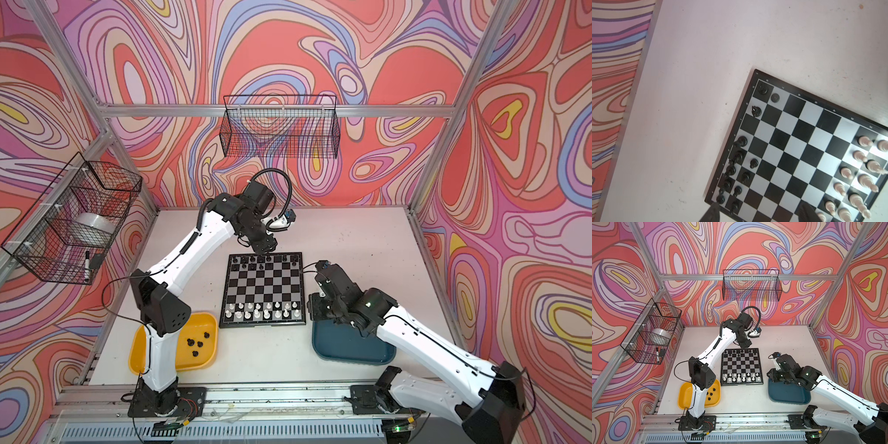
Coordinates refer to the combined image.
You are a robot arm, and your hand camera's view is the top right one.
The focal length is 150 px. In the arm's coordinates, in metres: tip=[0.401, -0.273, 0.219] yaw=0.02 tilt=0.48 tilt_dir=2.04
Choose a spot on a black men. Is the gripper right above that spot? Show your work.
Black men: at (738, 156)
Spot straight below the gripper: (778, 152)
Gap right in the picture ≈ -0.075 m
Gap up in the picture ≈ -0.006 m
Picture right, in the arm's axes = (cos(yaw), sin(yaw)) = (cos(0.02), sin(0.02)) = (1.000, 0.020)
Picture up, in the arm's axes = (-sin(yaw), cos(yaw)) = (-0.020, 1.000)
Move = gap right × picture right + gap up × picture up = -0.075 × (1.000, 0.020) + (-0.006) × (-0.020, 1.000) = (-0.075, -0.007) m
Goal = tip + move = (0.401, -0.273) + (-0.075, -0.007) = (0.326, -0.280) m
Distance to move = √((-0.075)² + (-0.007)²) = 0.075 m
Lined up (within 0.02 m)? 0.075 ≥ 0.02, so no
